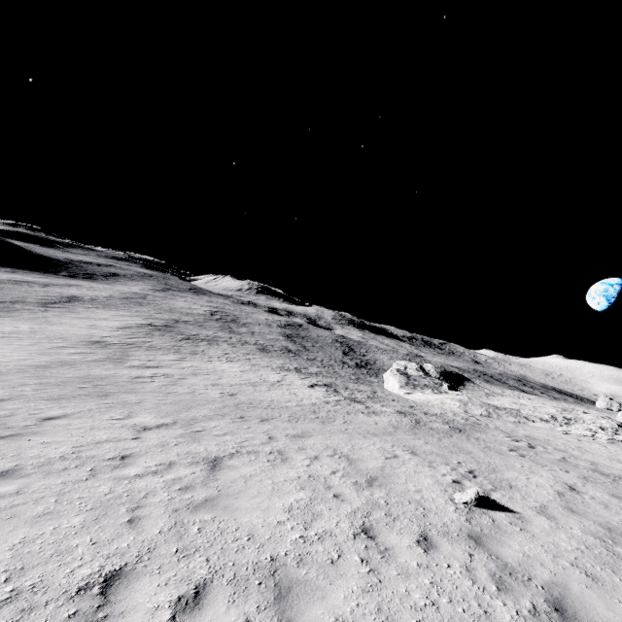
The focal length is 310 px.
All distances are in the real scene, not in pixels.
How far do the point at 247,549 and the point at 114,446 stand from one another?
528 cm

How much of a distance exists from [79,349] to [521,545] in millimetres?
32140

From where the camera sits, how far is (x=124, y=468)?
704 cm

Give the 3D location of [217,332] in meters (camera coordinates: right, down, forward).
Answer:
(-17.45, 4.07, 57.88)

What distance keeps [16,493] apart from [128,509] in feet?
6.75

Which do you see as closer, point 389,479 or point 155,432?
point 389,479

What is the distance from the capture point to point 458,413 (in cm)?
2806

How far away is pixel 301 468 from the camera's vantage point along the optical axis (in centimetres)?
847

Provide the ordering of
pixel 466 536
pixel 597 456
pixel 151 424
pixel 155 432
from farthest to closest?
pixel 597 456
pixel 151 424
pixel 155 432
pixel 466 536

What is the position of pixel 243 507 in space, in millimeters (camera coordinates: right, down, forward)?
(-1329, 3874, 6121)

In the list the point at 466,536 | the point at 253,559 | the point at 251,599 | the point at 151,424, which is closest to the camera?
the point at 251,599

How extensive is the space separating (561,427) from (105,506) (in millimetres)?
35775

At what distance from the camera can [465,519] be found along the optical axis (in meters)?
6.83

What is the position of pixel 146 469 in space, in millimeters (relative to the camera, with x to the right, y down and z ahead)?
(-3782, 3648, 7141)

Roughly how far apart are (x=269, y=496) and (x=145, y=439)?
4471 mm

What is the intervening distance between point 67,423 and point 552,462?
18.0 meters

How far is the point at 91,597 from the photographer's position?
12.2 feet

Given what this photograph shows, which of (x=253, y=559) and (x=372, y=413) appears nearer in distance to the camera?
(x=253, y=559)

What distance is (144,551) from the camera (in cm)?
458

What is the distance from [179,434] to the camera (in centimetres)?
975

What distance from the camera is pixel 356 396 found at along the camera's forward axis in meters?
26.5

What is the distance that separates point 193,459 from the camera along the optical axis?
319 inches

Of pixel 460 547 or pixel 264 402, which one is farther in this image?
pixel 264 402
